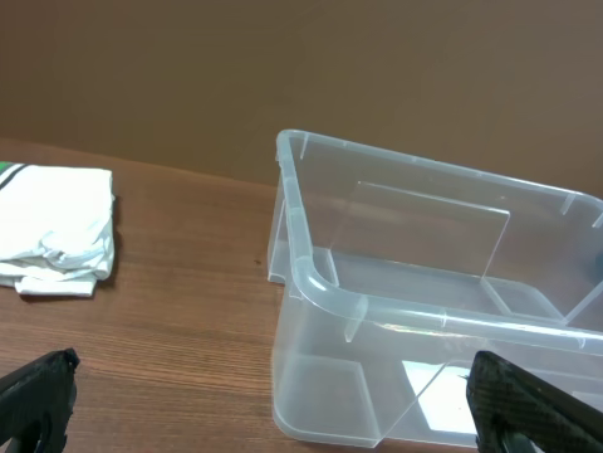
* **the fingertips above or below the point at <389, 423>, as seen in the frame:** above
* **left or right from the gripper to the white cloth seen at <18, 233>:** left
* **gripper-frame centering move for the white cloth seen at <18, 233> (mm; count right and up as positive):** -222, -86
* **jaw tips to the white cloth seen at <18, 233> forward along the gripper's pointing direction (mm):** 240
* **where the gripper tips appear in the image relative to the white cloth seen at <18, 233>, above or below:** below
